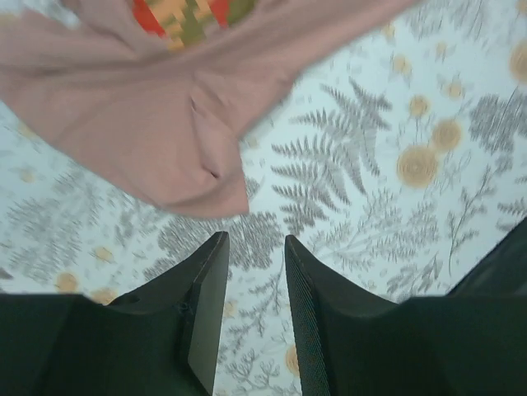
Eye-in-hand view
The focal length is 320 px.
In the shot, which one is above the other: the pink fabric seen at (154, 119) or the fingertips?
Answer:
The pink fabric seen at (154, 119)
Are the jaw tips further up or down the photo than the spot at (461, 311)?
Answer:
Up
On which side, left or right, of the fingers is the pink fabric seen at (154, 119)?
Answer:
Left
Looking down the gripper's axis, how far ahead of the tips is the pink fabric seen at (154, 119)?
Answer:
About 6.4 in
